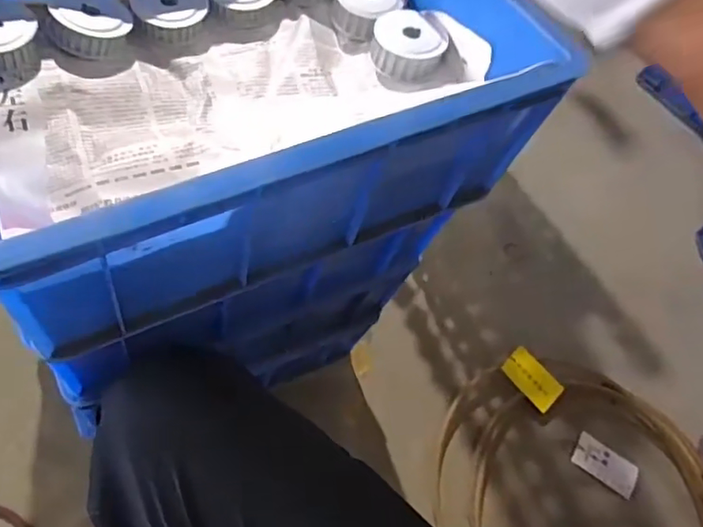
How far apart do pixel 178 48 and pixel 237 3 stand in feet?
0.21

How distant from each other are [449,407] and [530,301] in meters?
0.30

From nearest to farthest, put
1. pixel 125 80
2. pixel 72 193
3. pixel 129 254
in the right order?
pixel 129 254 → pixel 72 193 → pixel 125 80

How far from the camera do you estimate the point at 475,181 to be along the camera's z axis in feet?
1.59

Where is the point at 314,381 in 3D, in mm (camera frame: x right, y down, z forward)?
(-59, 173, 829)

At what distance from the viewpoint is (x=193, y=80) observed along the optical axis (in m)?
0.43

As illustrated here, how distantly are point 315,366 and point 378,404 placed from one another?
11.3 cm

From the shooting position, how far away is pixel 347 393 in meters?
0.85

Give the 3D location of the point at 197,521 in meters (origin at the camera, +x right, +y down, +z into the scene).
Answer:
(-0.106, 0.177, 0.373)

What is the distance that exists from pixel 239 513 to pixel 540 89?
1.129 feet

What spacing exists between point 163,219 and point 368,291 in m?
0.40

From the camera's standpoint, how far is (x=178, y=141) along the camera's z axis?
38.4 centimetres

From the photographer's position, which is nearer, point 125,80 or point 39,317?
point 39,317

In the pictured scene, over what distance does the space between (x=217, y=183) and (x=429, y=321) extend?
0.70m

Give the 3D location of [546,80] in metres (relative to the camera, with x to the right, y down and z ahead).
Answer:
(0.122, -0.118, 0.386)

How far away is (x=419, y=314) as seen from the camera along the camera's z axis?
0.95m

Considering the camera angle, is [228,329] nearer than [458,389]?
Yes

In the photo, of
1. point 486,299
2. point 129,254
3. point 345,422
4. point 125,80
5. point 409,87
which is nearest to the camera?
point 129,254

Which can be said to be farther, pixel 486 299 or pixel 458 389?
pixel 486 299

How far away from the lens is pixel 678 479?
913 millimetres

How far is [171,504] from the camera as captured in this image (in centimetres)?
37.3

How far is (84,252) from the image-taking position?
26.9 centimetres

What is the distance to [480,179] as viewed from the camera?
49.0cm
